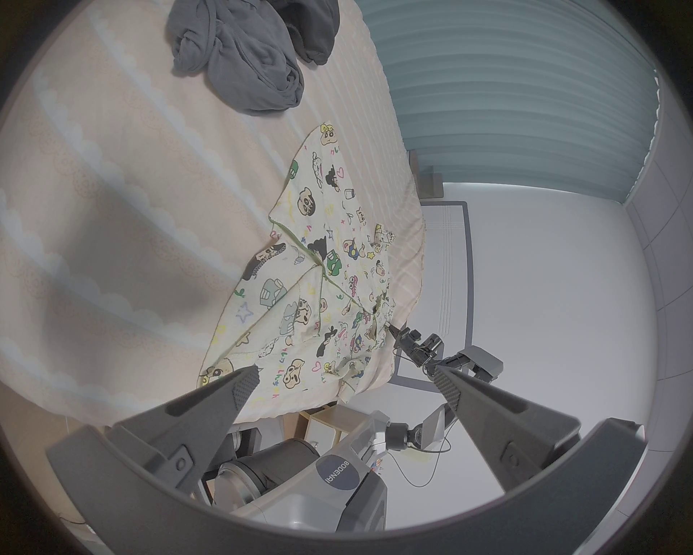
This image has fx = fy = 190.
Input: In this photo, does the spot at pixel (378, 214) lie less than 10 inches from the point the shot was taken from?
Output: No
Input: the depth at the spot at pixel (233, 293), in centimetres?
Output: 17.7 centimetres
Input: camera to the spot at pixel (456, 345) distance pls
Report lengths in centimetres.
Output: 99.0 centimetres
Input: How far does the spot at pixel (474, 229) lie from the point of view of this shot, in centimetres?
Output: 125.5 centimetres
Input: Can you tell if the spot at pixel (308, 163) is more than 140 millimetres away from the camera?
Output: Yes
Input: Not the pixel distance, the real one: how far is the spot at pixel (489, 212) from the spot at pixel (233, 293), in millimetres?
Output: 1786 millimetres
